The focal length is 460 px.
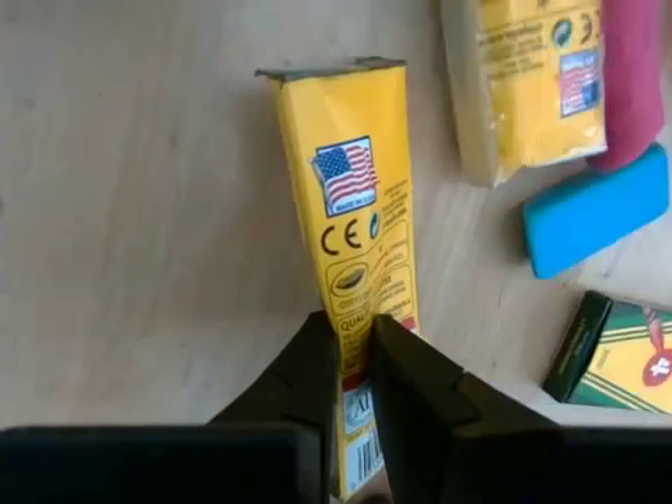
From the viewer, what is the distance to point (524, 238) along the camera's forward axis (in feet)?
0.46

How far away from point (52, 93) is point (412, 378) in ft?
0.28

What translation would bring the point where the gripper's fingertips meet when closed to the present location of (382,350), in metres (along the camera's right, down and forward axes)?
(0.005, 0.000, -0.024)

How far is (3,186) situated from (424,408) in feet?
0.29

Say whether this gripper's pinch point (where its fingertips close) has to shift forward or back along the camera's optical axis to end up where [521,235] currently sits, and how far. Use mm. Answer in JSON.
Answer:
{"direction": "forward", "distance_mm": 30}

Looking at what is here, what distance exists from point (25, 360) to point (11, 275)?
20mm

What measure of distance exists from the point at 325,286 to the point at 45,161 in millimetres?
62

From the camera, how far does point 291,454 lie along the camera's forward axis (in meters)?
0.04

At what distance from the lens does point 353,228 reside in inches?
3.56

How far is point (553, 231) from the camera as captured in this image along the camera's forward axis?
5.10 inches

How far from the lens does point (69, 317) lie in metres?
0.10

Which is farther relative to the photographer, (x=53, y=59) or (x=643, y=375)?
(x=643, y=375)

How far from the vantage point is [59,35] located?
84mm

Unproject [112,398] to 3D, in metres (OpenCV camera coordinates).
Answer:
(-0.054, 0.035, 0.106)

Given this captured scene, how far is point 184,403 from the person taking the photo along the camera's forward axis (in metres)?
0.11

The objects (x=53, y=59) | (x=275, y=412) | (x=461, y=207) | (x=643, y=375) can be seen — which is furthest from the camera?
(x=643, y=375)

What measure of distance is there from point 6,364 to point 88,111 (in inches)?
2.29

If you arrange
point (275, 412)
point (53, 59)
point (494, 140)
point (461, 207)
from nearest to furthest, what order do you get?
point (275, 412)
point (53, 59)
point (494, 140)
point (461, 207)

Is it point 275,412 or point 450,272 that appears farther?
point 450,272

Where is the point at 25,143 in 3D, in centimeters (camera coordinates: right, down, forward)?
(-6.2, -2.2, 8.6)

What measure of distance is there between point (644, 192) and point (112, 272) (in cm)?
14.8

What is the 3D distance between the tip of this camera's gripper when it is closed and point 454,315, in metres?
0.04

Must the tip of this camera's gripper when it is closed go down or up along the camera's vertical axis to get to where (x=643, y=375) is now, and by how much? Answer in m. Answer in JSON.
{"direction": "down", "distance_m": 0.023}

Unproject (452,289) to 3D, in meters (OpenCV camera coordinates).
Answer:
(0.034, 0.011, 0.135)

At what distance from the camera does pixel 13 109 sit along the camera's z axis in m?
0.08

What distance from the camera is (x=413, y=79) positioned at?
0.376ft

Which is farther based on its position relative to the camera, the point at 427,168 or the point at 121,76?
the point at 427,168
